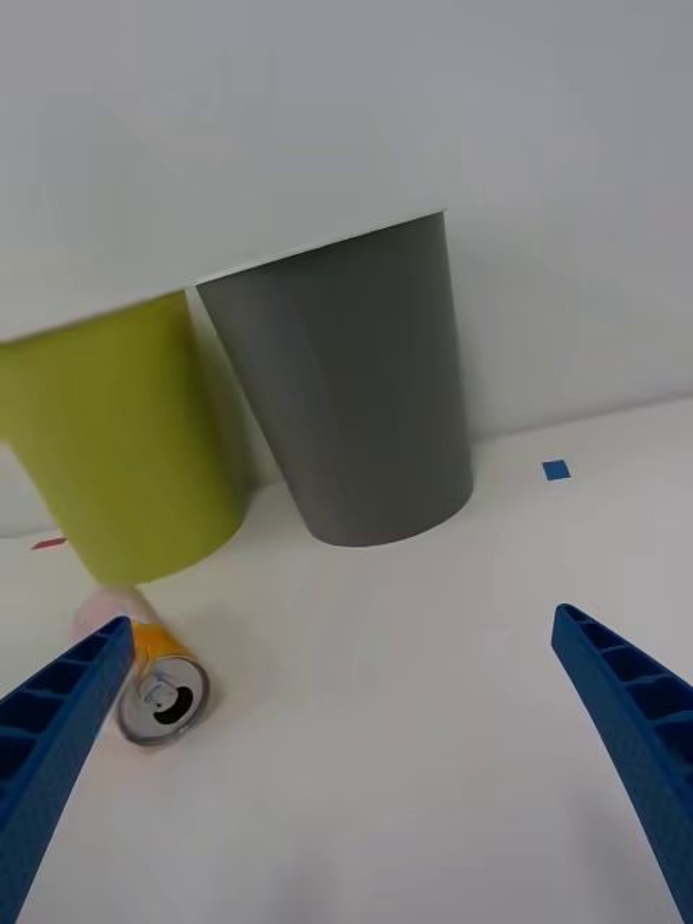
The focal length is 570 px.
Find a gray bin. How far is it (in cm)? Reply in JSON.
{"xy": [354, 377], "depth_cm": 39.2}
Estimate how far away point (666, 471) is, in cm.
43.8
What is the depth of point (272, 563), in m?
0.472
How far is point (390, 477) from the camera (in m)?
0.428
